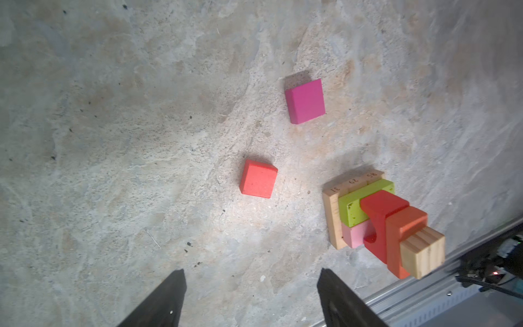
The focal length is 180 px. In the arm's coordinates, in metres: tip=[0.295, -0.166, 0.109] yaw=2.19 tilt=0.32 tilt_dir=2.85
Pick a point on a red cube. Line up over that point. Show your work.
Red cube: pixel (258, 179)
Spot straight below the gripper: (225, 199)
Offset right in the image ≈ 0.030 m
Offset up in the image ≈ 0.023 m
Image right, in the arm's axes = (cos(yaw), sin(yaw)) = (cos(2.19), sin(2.19)) = (-0.580, 0.814)
Image up, in the arm's axes = (-sin(yaw), cos(yaw)) = (-0.814, -0.580)
Move = offset right · image right + offset up · image up = 0.030 · (-0.580, 0.814) + 0.023 · (-0.814, -0.580) = (-0.036, 0.011) m
Target = tip + move = (0.295, -0.166) + (-0.036, 0.011) = (0.259, -0.155) m
Length of the move = √((-0.036)² + 0.011²) = 0.038 m
Lined up before moving (within 0.02 m)? 0.038 ≥ 0.02, so no
